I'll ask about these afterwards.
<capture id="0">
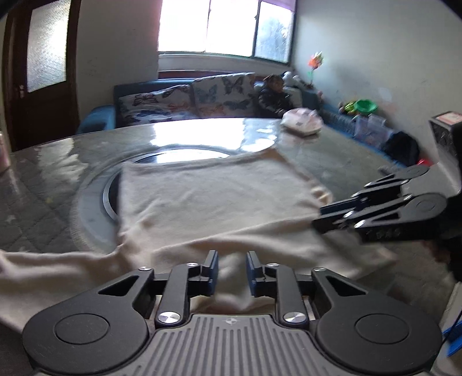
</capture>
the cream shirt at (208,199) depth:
28 centimetres.
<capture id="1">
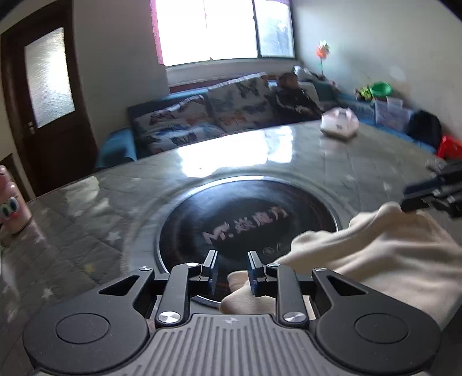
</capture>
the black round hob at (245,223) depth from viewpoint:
27 centimetres.
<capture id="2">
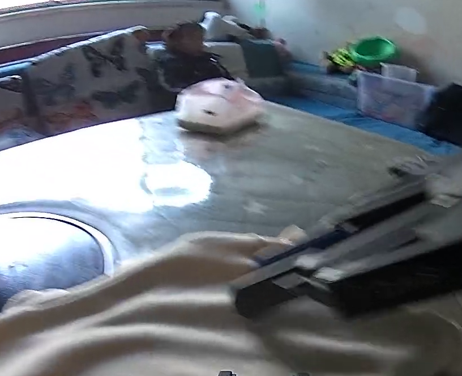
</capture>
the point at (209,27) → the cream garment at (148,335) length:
254 centimetres.
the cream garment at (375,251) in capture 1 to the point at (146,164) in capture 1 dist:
48 centimetres.
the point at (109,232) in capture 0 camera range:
21 centimetres.
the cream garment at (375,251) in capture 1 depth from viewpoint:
17 centimetres.
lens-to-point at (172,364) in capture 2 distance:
18 centimetres.
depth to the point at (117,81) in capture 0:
159 centimetres.
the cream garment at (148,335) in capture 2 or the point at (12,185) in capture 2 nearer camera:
The cream garment at (148,335) in capture 2.
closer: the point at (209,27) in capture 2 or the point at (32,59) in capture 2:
The point at (32,59) in capture 2.
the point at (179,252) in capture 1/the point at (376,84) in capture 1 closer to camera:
The point at (179,252) in capture 1.
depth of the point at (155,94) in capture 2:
206 centimetres.
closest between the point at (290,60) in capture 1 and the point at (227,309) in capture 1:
The point at (227,309) in capture 1.
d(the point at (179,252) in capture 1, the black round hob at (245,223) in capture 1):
9 centimetres.
